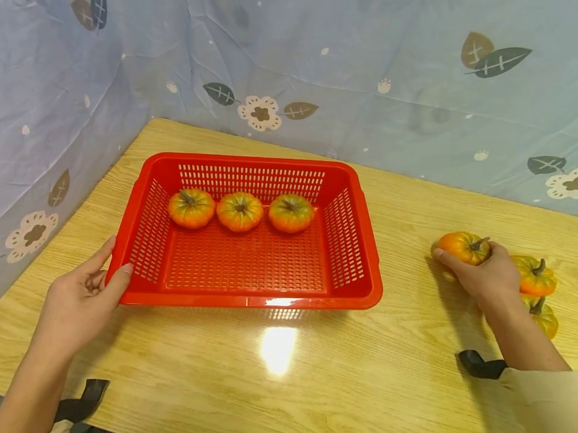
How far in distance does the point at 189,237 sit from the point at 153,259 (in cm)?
8.0

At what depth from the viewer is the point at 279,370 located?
39.1cm

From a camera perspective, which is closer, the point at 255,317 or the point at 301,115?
the point at 255,317

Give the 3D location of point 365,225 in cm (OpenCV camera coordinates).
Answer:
(11.1, 1.5, 42.2)

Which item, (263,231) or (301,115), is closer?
(263,231)

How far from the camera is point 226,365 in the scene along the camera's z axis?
0.385 metres

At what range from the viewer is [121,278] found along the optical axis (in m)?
0.315

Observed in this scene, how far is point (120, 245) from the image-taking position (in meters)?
0.344

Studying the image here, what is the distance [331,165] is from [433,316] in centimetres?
31.5

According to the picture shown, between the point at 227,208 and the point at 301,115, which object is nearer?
the point at 227,208

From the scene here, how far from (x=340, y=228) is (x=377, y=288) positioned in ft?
0.429

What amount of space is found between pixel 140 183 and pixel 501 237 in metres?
0.660

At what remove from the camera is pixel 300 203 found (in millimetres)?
487

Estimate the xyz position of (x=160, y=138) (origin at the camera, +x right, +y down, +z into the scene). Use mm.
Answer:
(-280, -189, 590)

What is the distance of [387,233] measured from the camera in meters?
0.546

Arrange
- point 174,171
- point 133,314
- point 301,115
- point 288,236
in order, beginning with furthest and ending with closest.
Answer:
1. point 301,115
2. point 288,236
3. point 174,171
4. point 133,314

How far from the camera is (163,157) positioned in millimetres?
432

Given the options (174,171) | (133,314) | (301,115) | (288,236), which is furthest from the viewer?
(301,115)

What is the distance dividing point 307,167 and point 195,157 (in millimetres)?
186

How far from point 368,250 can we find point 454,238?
20.4 centimetres

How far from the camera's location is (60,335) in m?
0.260

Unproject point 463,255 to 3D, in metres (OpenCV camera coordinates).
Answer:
(0.284, 0.070, 0.486)

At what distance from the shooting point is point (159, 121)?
615 millimetres
